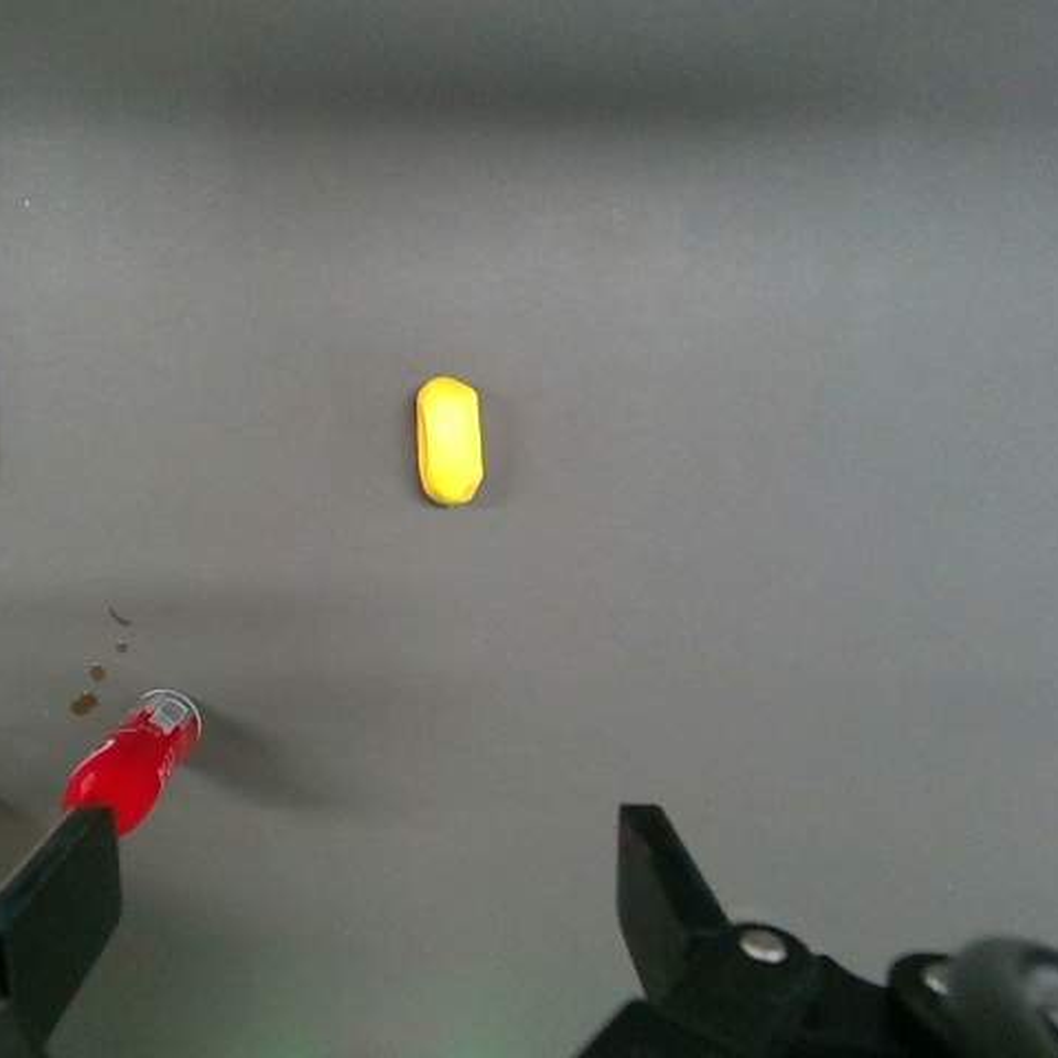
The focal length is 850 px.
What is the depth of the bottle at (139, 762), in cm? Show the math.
Real span ≈ 4.7 cm
Opposite edges: (106, 740), (166, 781)
Span in the image = √((166 - 106)² + (781 - 740)²) = 73 px
Depth = focal length · real span / span in the image = 850 · 4.7 / 73 = 54.7 cm
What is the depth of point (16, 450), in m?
0.59
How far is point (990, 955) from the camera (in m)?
0.10
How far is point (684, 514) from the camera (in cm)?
59.0
